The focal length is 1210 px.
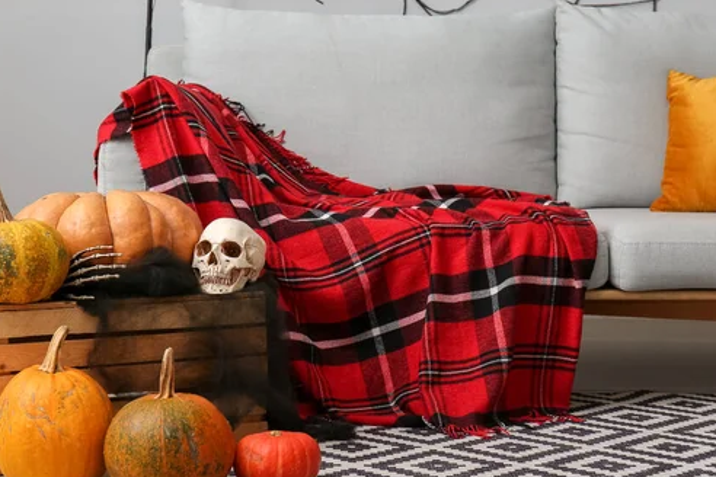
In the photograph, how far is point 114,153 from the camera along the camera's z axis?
2.66m

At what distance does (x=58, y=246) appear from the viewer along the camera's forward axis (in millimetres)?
2048

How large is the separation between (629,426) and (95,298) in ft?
3.60

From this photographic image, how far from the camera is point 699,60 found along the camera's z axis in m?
3.20

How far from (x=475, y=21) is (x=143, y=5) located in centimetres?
127

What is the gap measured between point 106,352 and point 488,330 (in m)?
0.80

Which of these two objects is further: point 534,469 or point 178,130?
point 178,130

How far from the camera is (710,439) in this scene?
7.63 ft

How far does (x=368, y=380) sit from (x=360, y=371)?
26mm

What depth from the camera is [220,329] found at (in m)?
2.19

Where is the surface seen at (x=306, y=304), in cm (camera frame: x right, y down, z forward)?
(-11, 14, 250)

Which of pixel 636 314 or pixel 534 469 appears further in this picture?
pixel 636 314

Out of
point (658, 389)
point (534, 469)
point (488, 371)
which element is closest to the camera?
point (534, 469)

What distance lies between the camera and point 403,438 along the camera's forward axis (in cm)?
235

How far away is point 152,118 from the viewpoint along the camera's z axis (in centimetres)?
264

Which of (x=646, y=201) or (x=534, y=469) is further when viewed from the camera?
(x=646, y=201)

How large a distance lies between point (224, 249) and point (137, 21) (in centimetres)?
194

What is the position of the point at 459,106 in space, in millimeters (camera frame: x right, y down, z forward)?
(262, -341, 3125)

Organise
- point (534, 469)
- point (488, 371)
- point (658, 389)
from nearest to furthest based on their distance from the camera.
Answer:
point (534, 469)
point (488, 371)
point (658, 389)

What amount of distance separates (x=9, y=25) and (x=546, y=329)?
87.0 inches

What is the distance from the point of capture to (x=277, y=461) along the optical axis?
1903 millimetres

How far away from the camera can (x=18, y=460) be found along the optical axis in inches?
74.0

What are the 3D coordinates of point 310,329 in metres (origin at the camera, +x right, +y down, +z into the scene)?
(-0.10, 0.19, 2.52)
